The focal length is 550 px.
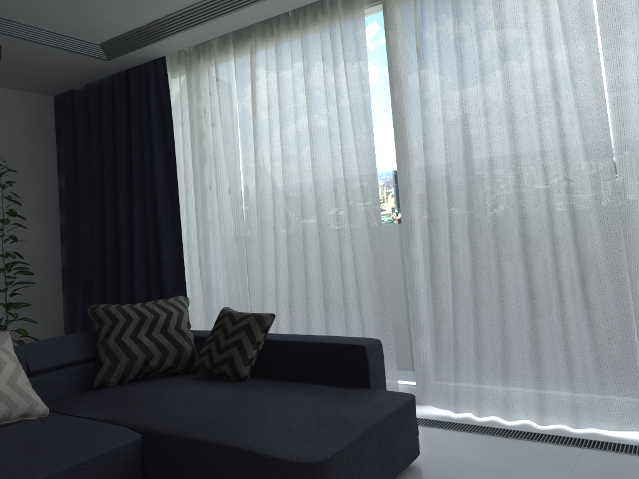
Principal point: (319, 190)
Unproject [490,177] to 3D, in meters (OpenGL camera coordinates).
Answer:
(0.92, 0.07, -2.95)

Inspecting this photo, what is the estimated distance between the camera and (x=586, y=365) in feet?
8.87

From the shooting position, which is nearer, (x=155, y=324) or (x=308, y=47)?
(x=155, y=324)

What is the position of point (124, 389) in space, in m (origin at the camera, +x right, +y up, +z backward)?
(-1.01, -1.03, -2.85)

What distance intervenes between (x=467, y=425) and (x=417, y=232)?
3.47ft

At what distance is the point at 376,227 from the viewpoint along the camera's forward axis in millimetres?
3396

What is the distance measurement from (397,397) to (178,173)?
2.64m

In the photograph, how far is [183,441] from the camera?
7.11 ft

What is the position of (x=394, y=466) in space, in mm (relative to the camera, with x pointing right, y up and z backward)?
(307, -1128, -2252)

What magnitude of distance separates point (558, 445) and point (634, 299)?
2.49 ft

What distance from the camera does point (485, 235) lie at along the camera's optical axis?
2988mm

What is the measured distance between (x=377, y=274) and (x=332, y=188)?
64cm

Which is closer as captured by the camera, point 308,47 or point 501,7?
point 501,7

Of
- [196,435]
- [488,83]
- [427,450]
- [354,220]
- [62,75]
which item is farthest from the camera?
[62,75]

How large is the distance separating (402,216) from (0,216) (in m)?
3.49

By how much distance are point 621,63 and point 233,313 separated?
7.84 feet

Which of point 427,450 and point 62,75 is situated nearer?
point 427,450

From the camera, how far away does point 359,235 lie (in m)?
3.46

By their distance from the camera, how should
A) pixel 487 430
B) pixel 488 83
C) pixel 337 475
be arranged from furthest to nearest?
pixel 488 83
pixel 487 430
pixel 337 475

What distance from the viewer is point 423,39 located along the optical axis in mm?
3147

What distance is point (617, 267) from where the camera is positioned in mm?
2617

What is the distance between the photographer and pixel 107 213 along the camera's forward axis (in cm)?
469

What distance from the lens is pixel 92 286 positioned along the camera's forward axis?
4.87 meters
